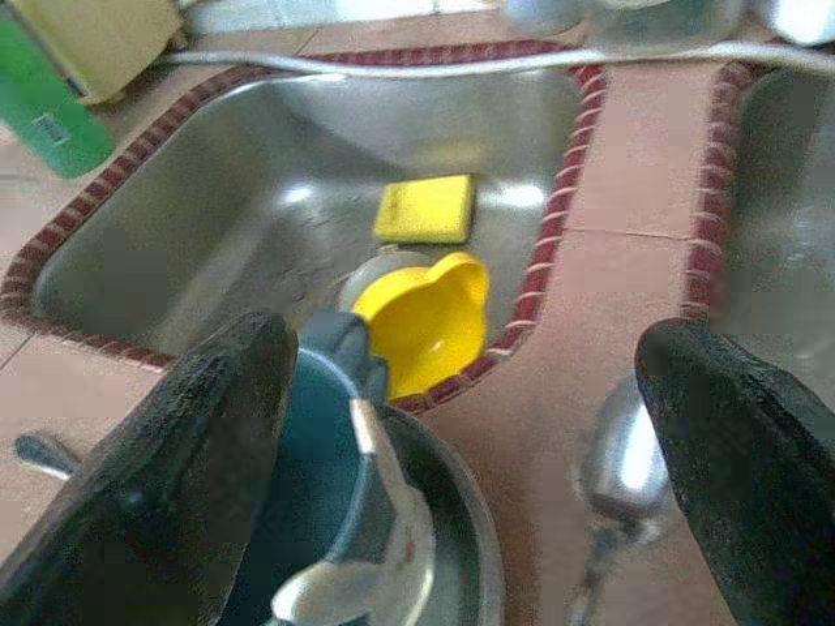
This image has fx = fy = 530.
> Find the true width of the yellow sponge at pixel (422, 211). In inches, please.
My estimate is 3.7 inches.
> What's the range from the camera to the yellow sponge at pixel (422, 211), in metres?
0.518 metres.
